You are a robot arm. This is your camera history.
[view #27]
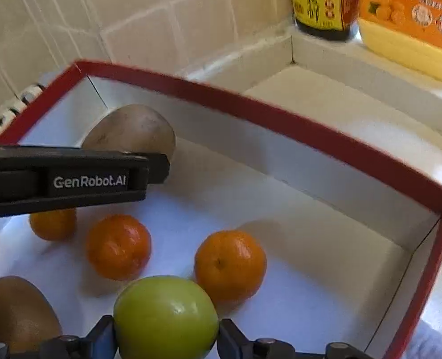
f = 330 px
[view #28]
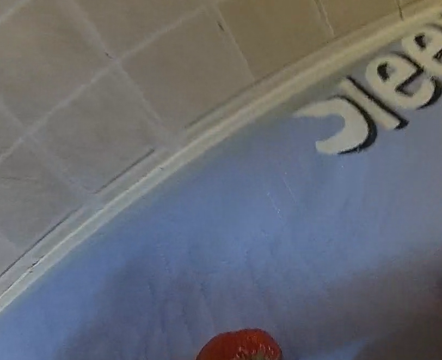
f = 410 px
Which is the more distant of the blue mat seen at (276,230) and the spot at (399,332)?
The blue mat seen at (276,230)
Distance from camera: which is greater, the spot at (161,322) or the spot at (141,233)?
The spot at (141,233)
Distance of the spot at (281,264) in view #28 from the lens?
Roughly 19.7 cm
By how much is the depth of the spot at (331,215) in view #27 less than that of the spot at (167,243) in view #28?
4.1 cm
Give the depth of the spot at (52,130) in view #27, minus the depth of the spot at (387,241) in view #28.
5.4 cm
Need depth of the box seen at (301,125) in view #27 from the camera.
Roughly 17.2 cm
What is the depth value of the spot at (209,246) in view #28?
Roughly 22.5 cm
